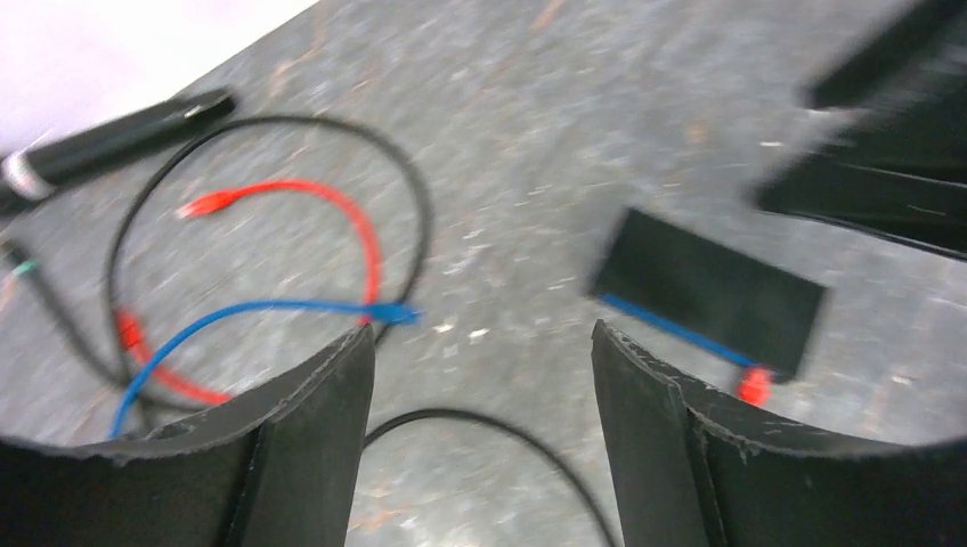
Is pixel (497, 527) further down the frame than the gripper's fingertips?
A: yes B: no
A

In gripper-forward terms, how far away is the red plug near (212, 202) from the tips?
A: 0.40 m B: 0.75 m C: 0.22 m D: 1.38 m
C

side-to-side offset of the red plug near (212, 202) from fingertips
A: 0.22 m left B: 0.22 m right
A

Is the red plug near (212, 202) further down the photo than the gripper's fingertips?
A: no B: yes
A

